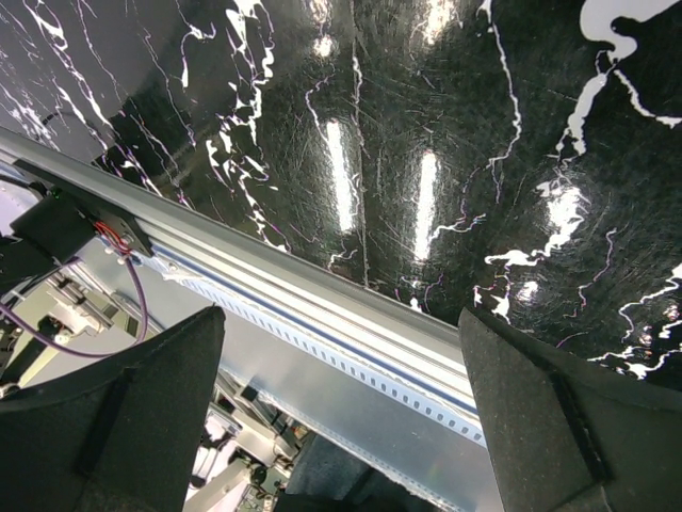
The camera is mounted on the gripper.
Which of the spot at pixel (276, 350) or the spot at pixel (509, 287) is the shorter distance from the camera?
Answer: The spot at pixel (509, 287).
Is the spot at pixel (206, 346) less than 94 millimetres away from where the picture was taken?
Answer: No.
I need to know: is the spot at pixel (410, 459) over 400 millimetres from the camera?
Answer: Yes.
Estimate depth: the spot at pixel (22, 337). Roughly is fine. Write numbers in words.
Answer: One thousand two hundred fifty-five millimetres.
Could you figure out which of the spot at pixel (518, 302) and the spot at pixel (292, 34) is farther away?
Answer: The spot at pixel (518, 302).
Please compute the straight-line distance between the spot at pixel (292, 34) and the spot at pixel (518, 302). Roughly is fine. Write numbers in words.
Answer: One hundred fifty-three millimetres.
Roughly how far is the spot at pixel (410, 459) from the spot at pixel (206, 346) in the actual scene? Roughly is fine. Write numbers in words.
Answer: Five hundred one millimetres.
